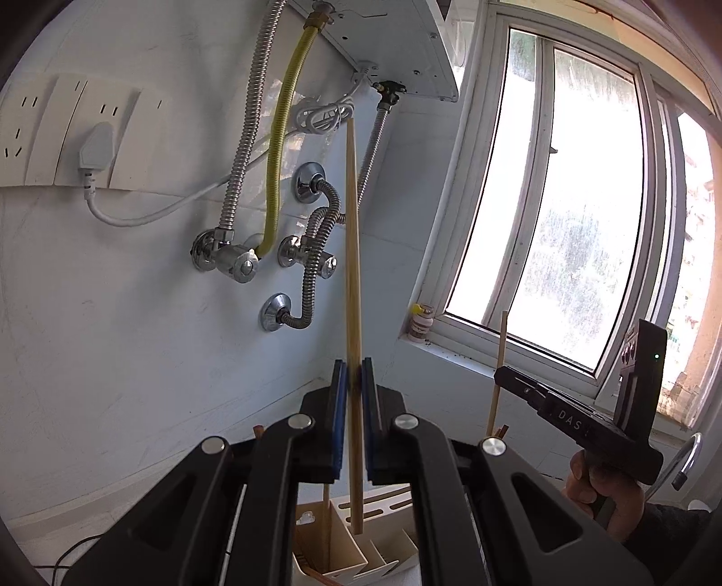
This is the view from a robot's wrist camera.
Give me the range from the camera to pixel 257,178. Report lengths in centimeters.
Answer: 29.0 cm from the camera.
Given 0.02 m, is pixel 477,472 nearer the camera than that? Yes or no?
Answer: no
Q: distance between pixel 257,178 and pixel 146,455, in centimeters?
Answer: Straight line: 39.9 cm.
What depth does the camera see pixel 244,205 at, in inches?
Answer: Depth: 11.5 in.
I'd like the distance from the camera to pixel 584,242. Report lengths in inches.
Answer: 19.0 in.
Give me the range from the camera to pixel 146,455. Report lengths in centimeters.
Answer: Roughly 25.4 cm.
